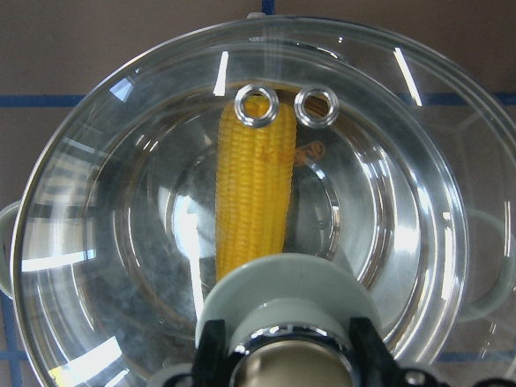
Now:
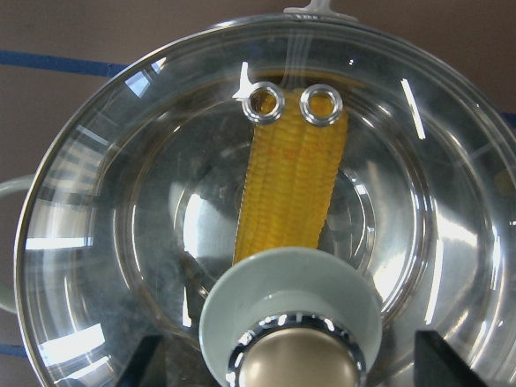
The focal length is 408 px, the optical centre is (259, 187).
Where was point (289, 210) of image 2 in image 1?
[254, 196]
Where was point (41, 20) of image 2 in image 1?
[35, 66]
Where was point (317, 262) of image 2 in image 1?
moved
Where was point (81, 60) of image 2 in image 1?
[72, 95]
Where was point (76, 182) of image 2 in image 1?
[72, 195]
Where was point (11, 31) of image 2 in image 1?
[11, 78]
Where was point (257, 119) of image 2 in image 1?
moved
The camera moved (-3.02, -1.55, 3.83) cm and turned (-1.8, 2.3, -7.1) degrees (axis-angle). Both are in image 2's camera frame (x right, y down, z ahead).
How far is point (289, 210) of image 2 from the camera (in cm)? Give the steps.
Match in image 1: (254, 196)
Lens distortion: small
Without the rotation = (254, 196) rotated by (1.8, -2.3, 7.1) degrees = (237, 182)
Parallax in x = 237 - 289 = -52 px
Pixels from centre = 237 - 259 = -22 px
Depth = (focal length · move right - pixels from centre · move ahead) / parallax = (408 · (-3.02) - (-22) · 3.83) / (-52) = (-1232.16 - (-84.26)) / (-52) = -1147.9 / (-52) = 22.1 cm
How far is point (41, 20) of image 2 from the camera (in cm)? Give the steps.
Match in image 1: (35, 66)
Lens distortion: small
Without the rotation = (35, 66) rotated by (1.8, -2.3, 7.1) degrees = (29, 20)
Parallax in x = 29 - 41 = -12 px
Pixels from centre = 29 - 259 = -230 px
Depth = (focal length · move right - pixels from centre · move ahead) / parallax = (408 · (-3.02) - (-230) · 3.83) / (-12) = (-1232.16 - (-880.9)) / (-12) = -351.26 / (-12) = 29.3 cm
